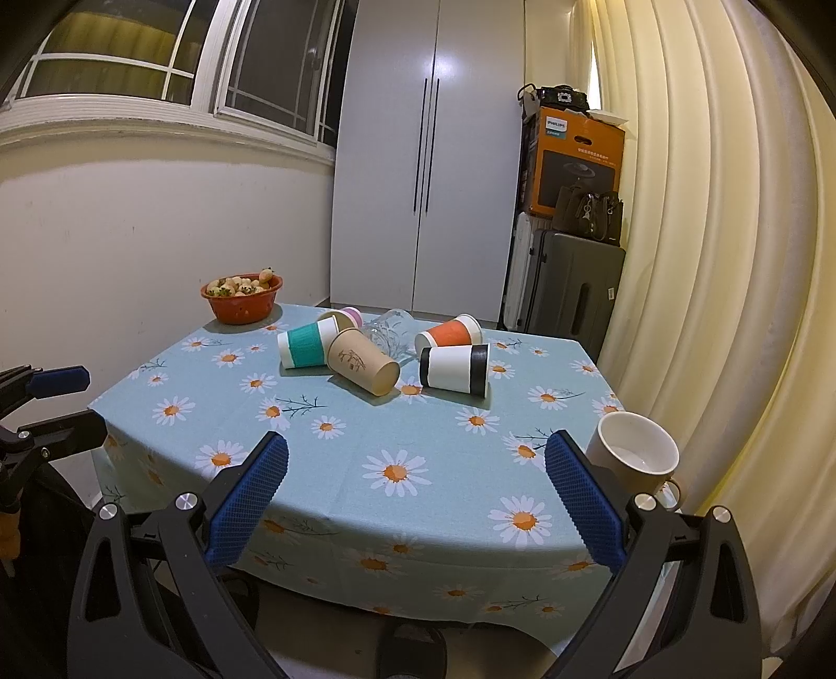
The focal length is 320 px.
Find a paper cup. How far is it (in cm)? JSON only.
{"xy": [352, 356], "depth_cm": 41.2}
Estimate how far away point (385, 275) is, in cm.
179.4
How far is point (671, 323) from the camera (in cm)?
80.7
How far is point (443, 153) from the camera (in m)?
1.46
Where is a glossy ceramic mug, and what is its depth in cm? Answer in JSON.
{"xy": [628, 444], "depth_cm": 29.6}
